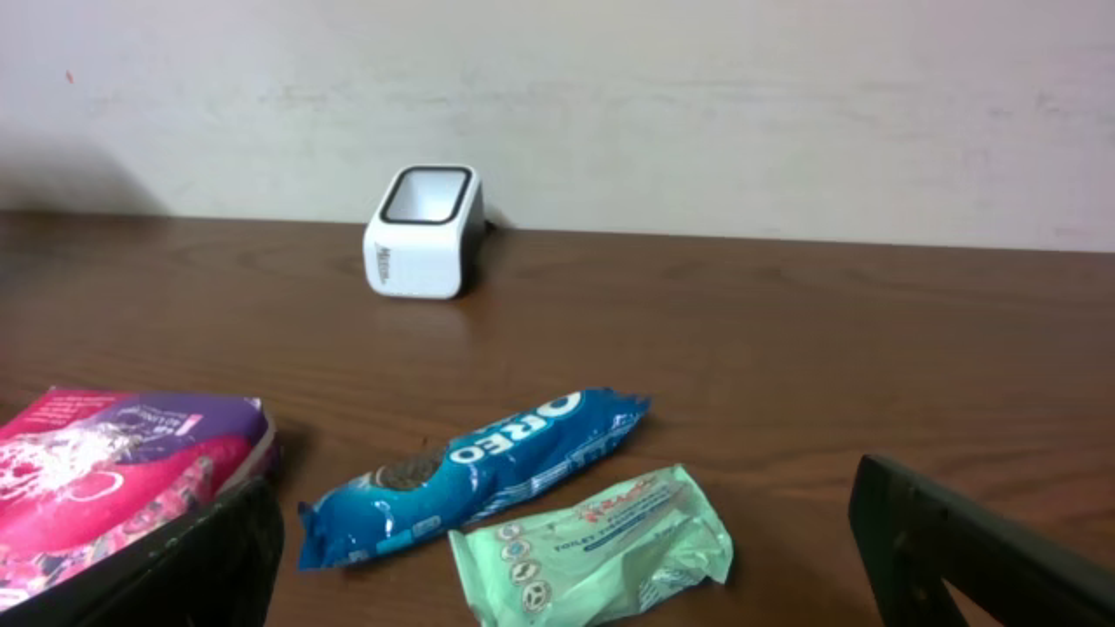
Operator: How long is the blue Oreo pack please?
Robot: 190 millimetres
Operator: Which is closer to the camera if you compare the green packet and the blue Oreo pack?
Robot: the green packet
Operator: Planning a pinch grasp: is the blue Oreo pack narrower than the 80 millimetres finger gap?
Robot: yes
